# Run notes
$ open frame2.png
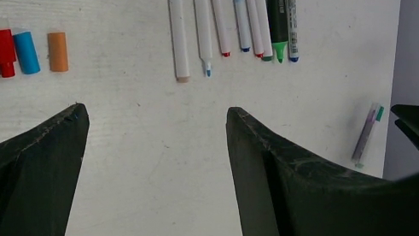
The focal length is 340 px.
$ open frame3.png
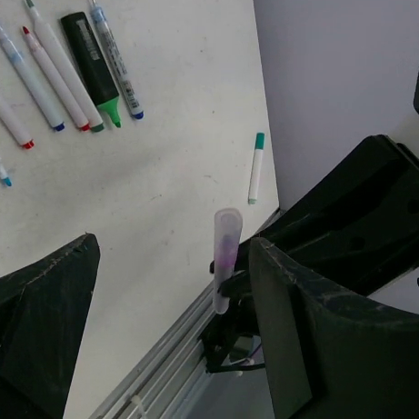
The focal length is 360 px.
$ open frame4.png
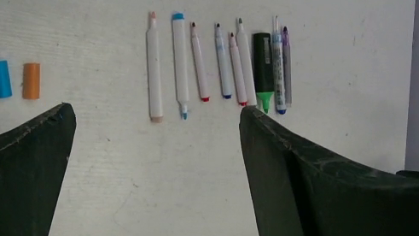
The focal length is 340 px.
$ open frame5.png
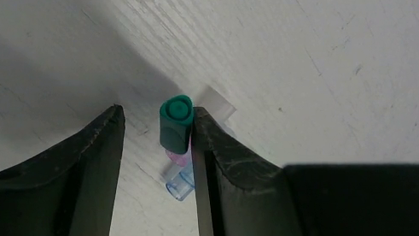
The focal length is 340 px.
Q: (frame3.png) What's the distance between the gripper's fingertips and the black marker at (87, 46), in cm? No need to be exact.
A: 22 cm
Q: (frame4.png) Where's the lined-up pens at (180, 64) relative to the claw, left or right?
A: Right
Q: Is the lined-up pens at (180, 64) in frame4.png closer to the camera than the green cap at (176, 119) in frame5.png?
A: No
